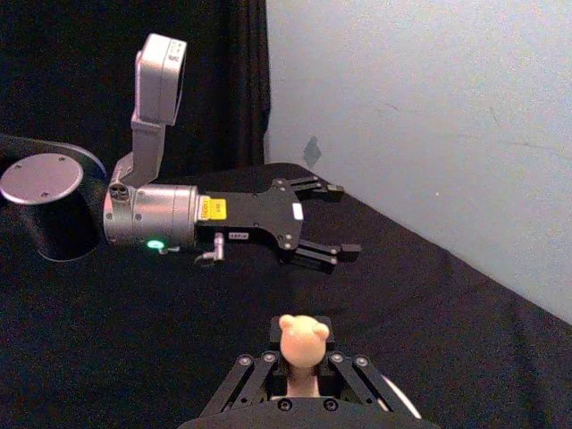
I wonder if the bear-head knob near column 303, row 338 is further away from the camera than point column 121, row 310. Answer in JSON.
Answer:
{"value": false}
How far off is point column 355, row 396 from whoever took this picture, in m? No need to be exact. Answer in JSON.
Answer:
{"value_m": 0.12}
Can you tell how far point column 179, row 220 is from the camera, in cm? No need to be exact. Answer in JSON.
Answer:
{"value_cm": 30}
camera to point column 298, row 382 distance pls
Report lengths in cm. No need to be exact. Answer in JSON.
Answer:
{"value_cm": 14}
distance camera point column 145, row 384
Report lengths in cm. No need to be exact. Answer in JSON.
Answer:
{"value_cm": 30}
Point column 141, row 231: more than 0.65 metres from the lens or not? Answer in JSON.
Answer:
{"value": false}
